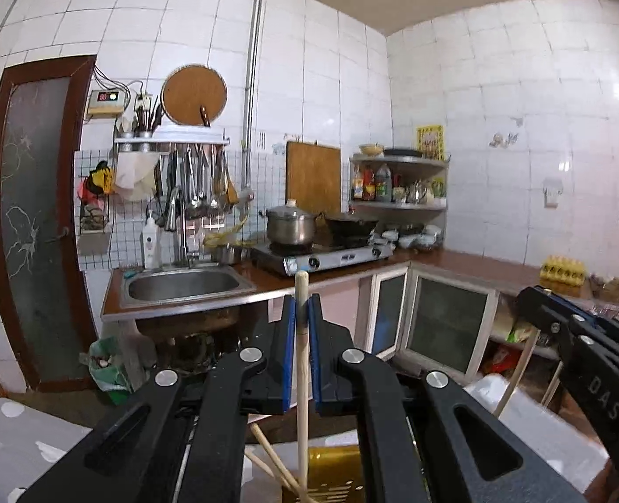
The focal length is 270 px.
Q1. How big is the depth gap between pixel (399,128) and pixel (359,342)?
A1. 2.0ft

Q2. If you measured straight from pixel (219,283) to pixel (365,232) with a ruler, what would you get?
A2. 2.7ft

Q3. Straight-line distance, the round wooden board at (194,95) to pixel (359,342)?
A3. 5.3ft

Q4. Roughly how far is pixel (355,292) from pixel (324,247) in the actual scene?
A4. 0.9ft

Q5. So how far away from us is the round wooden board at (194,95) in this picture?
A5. 3.8ft

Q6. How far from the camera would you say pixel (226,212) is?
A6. 4.5ft

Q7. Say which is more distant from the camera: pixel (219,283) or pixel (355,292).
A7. pixel (355,292)

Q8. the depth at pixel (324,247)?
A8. 4.5ft

